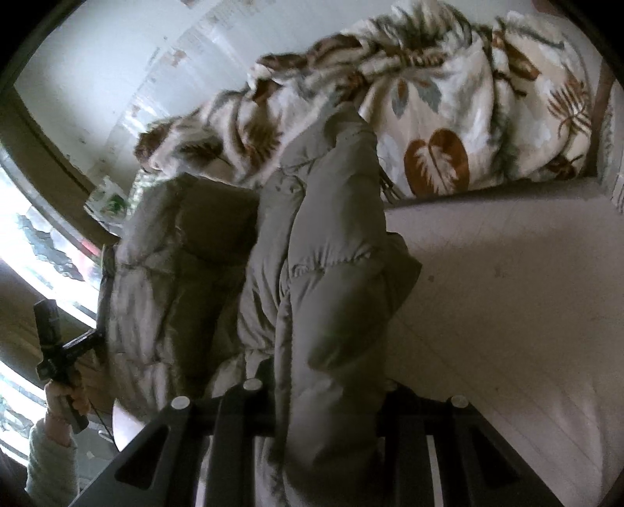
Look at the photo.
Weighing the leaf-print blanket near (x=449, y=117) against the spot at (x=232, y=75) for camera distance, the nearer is the leaf-print blanket near (x=449, y=117).
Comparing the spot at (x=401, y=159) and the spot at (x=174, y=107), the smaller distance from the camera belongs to the spot at (x=401, y=159).
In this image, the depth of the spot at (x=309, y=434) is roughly 62 mm.
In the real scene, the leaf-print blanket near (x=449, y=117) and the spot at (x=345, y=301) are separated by 370 mm, point to point.
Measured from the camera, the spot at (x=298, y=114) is 406 mm away.
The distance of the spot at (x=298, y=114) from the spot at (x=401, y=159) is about 225 mm.
